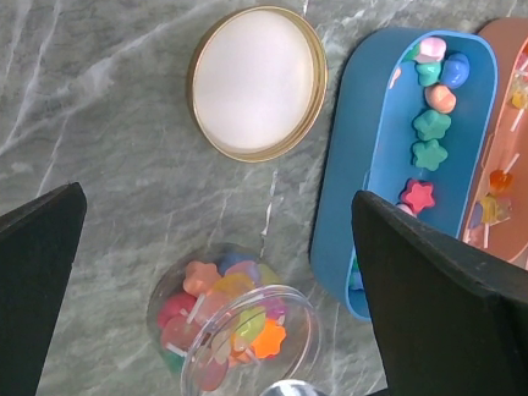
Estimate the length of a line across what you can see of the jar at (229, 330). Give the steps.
Real size ~ 7.6 cm
Edge pixels: (173, 374), (286, 286)
Apparent size = sqrt((286 - 173)**2 + (374 - 286)**2) = 143 px
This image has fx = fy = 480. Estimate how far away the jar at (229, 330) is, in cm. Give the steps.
Distance = focal length * real size / apparent size = 480 * 7.6 / 143 = 25.5 cm
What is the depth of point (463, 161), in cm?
32.6
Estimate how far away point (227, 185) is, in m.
0.28
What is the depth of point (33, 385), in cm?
11.5
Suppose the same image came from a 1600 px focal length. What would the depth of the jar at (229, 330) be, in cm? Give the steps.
Distance = focal length * real size / apparent size = 1600 * 7.6 / 143 = 85.0 cm
